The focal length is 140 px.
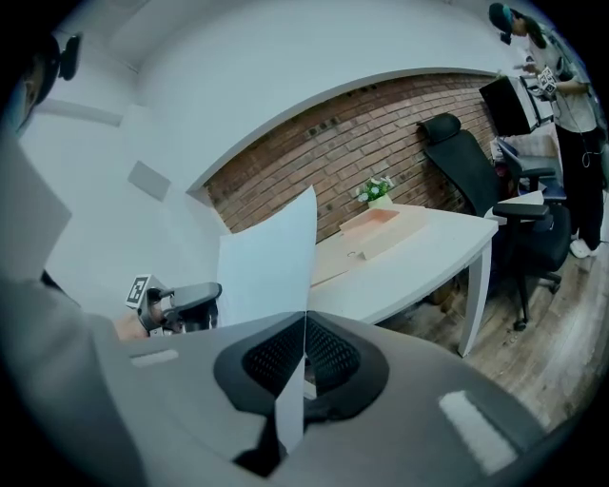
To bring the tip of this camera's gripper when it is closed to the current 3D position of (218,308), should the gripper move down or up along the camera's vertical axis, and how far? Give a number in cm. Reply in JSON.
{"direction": "down", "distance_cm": 6.2}

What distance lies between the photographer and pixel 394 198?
0.75 meters

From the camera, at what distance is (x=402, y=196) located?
74.5 centimetres

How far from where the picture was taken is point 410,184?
0.72 m

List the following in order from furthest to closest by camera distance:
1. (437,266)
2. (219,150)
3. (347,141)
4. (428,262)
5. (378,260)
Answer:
(347,141) → (219,150) → (378,260) → (428,262) → (437,266)

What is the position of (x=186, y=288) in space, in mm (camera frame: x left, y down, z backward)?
(186, 74, -180)

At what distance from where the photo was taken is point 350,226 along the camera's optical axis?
693mm

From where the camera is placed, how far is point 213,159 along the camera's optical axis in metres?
0.59

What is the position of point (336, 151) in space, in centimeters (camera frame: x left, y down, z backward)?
(-15.9, -48.5, -70.1)

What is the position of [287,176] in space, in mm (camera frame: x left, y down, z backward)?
(104, -355, -747)

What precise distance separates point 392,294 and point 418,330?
3.002 ft

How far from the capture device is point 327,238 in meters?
0.82

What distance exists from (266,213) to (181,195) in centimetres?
48.9

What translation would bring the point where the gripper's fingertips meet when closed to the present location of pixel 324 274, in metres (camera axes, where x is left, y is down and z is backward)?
(-0.066, 0.062, -0.379)

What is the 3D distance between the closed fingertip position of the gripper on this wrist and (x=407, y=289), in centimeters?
24.7

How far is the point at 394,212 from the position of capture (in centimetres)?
45.5

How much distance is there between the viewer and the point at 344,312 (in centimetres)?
28.5

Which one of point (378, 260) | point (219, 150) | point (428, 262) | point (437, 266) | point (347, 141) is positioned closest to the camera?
point (437, 266)

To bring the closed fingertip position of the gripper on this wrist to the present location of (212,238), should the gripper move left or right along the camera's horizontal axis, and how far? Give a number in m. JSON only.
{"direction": "left", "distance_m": 0.499}

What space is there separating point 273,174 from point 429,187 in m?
0.96

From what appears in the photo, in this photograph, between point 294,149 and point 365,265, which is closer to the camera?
point 365,265

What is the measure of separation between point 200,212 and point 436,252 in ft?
3.29

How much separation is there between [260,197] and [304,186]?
0.853 feet

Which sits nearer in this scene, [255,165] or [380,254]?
[380,254]

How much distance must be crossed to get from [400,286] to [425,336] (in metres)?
0.93

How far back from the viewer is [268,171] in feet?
2.43

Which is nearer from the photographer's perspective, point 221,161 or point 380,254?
point 380,254
